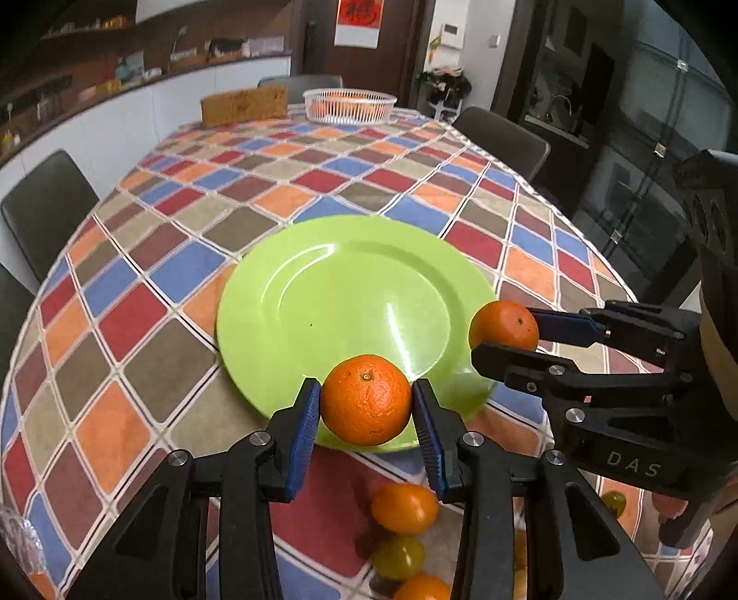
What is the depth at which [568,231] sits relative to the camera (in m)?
0.39

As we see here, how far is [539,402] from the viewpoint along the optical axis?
18.7 cm

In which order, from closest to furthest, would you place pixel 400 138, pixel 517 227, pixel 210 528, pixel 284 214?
pixel 210 528, pixel 284 214, pixel 517 227, pixel 400 138

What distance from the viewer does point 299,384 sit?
0.17 m

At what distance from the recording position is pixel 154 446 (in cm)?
13.4

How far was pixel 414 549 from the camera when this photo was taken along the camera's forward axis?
0.10m

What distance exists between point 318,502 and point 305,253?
7.78 inches

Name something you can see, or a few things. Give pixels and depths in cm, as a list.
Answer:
- white basket (349, 107): 59.3 cm
- green plate (323, 286): 23.2 cm
- brown box (244, 107): 58.1 cm
- orange (366, 406): 9.9 cm

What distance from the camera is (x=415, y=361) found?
0.20m

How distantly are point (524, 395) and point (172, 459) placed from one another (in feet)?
0.73

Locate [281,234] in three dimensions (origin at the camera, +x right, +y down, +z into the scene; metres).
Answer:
(-0.078, -0.073, 0.247)

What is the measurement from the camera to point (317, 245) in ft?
0.83

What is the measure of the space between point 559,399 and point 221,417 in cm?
18.3

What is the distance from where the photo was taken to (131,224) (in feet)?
0.93

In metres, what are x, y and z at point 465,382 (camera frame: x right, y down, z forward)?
(0.065, 0.046, 0.177)

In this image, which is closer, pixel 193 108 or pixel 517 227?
pixel 517 227

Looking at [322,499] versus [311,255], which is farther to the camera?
[311,255]

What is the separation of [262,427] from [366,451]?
0.217 ft
